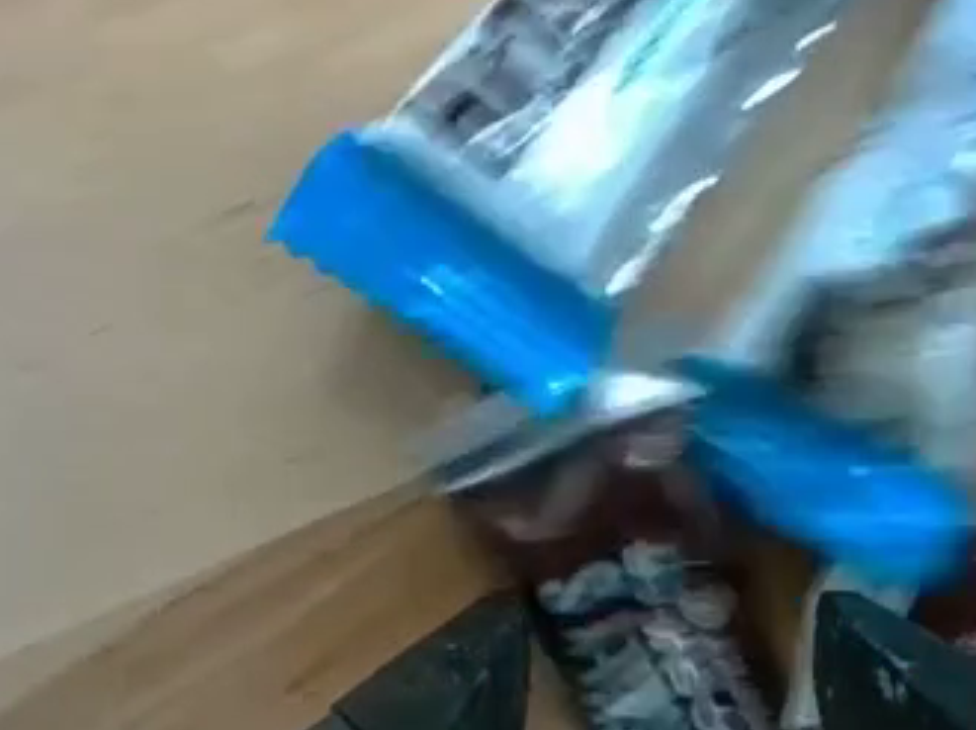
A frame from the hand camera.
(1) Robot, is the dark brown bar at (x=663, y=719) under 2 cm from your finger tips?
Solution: yes
